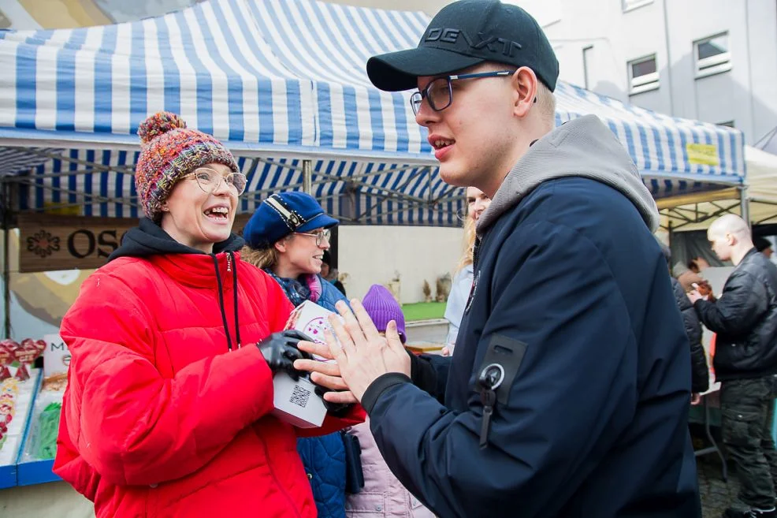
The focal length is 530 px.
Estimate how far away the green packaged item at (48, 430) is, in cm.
283.4
